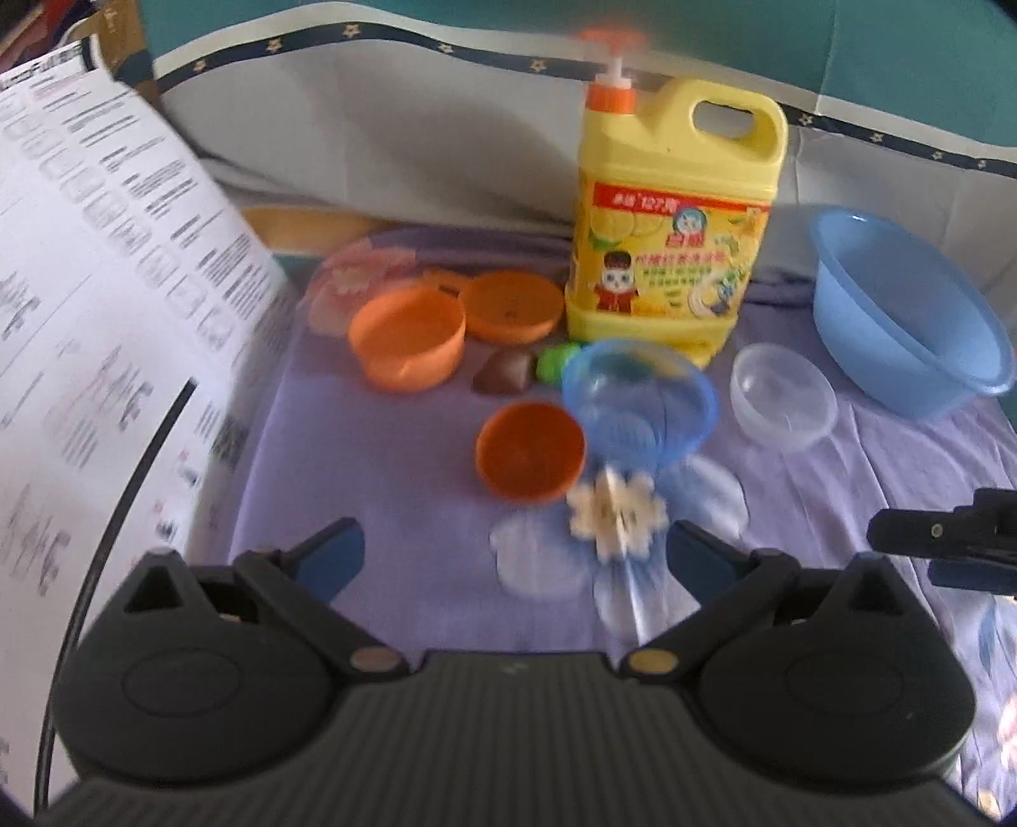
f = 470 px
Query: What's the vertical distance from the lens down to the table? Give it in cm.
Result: roughly 26.0cm
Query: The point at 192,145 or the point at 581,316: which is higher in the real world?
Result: the point at 192,145
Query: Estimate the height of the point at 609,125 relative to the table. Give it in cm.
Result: roughly 18.4cm
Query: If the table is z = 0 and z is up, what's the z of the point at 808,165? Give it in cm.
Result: roughly 14.3cm
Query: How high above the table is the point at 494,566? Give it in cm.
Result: roughly 0.0cm
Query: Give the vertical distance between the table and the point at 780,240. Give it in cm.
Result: roughly 5.7cm
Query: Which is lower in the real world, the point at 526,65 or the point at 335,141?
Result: the point at 335,141
